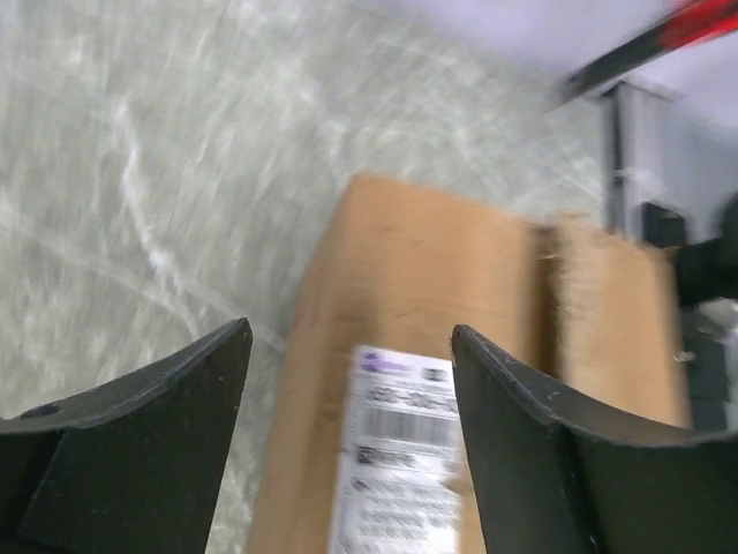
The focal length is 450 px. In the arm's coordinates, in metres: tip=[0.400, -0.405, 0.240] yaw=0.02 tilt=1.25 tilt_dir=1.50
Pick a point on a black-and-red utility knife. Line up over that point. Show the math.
Black-and-red utility knife: pixel (700, 20)
Spot straight below the gripper: (327, 355)
Gap right in the picture ~ 0.111 m
Gap up in the picture ~ 0.109 m
Picture right, in the arm's axes = (cos(yaw), sin(yaw)) = (cos(0.02), sin(0.02)) = (1.000, 0.020)
Picture up, in the arm's axes = (-sin(yaw), cos(yaw)) = (-0.020, 1.000)
Move = gap right * picture right + gap up * picture up = 0.111 * (1.000, 0.020) + 0.109 * (-0.020, 1.000) = (0.109, 0.111) m
New position = tip + move = (0.400, -0.405) + (0.109, 0.111) = (0.509, -0.294) m
Distance to move = sqrt(0.109**2 + 0.111**2) = 0.156 m
Lined up already (within 0.02 m)? 0.156 >= 0.02, so no
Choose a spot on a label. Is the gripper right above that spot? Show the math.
Label: pixel (400, 441)
Spot straight below the gripper: (327, 355)
Gap right in the picture ~ 0.031 m
Gap up in the picture ~ -0.033 m
Picture right, in the arm's axes = (cos(yaw), sin(yaw)) = (cos(0.02), sin(0.02)) = (1.000, 0.020)
Picture up, in the arm's axes = (-sin(yaw), cos(yaw)) = (-0.020, 1.000)
Move = gap right * picture right + gap up * picture up = 0.031 * (1.000, 0.020) + (-0.033) * (-0.020, 1.000) = (0.032, -0.032) m
New position = tip + move = (0.400, -0.405) + (0.032, -0.032) = (0.432, -0.437) m
Distance to move = sqrt(0.032**2 + (-0.032)**2) = 0.045 m
Lined up (within 0.02 m)? 0.045 >= 0.02, so no
